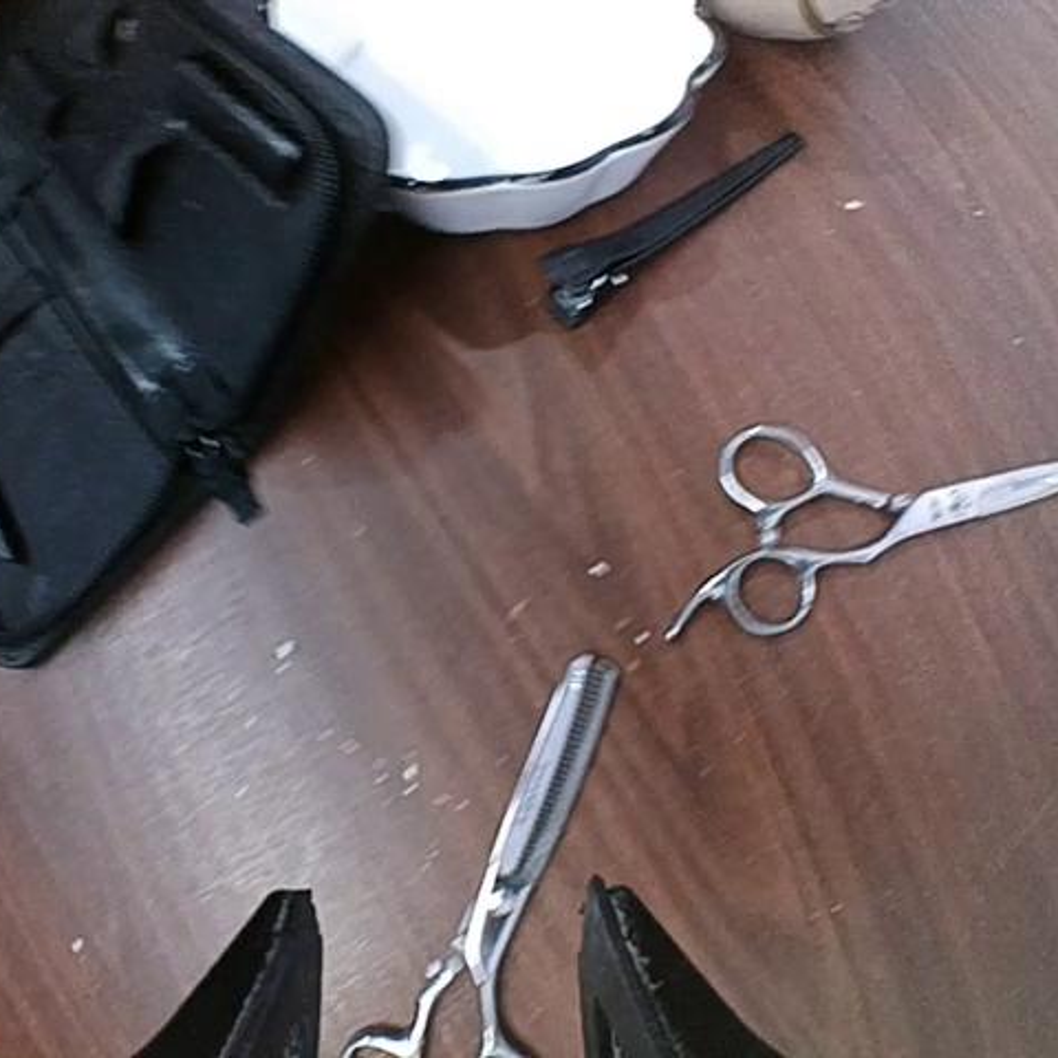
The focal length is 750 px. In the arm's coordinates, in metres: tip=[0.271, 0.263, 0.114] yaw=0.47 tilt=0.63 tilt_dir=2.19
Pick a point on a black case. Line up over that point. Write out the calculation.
Black case: pixel (80, 303)
Going straight down, the gripper lands at: (488, 804)
Offset right in the image ≈ -0.132 m
Offset up in the image ≈ 0.156 m
Image right, in the arm's axes = (cos(yaw), sin(yaw)) = (cos(0.47), sin(0.47)) = (0.892, 0.453)
Image up, in the arm's axes = (-sin(yaw), cos(yaw)) = (-0.453, 0.892)
Move = offset right * image right + offset up * image up = -0.132 * (0.892, 0.453) + 0.156 * (-0.453, 0.892) = (-0.188, 0.079) m
New position = tip + move = (0.271, 0.263) + (-0.188, 0.079) = (0.083, 0.342) m
Length of the move = sqrt((-0.188)^2 + 0.079^2) = 0.204 m
Lined up before moving (within 0.02 m)? 0.204 >= 0.02, so no
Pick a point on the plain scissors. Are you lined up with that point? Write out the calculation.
Plain scissors: pixel (981, 497)
Going straight down, the gripper lands at: (488, 804)
Offset right in the image ≈ 0.153 m
Offset up in the image ≈ 0.078 m
Image right, in the arm's axes = (cos(yaw), sin(yaw)) = (cos(0.47), sin(0.47)) = (0.892, 0.453)
Image up, in the arm's axes = (-sin(yaw), cos(yaw)) = (-0.453, 0.892)
Move = offset right * image right + offset up * image up = 0.153 * (0.892, 0.453) + 0.078 * (-0.453, 0.892) = (0.101, 0.139) m
New position = tip + move = (0.271, 0.263) + (0.101, 0.139) = (0.372, 0.402) m
Length of the move = sqrt(0.101^2 + 0.139^2) = 0.172 m
Lined up (within 0.02 m)? 0.172 >= 0.02, so no
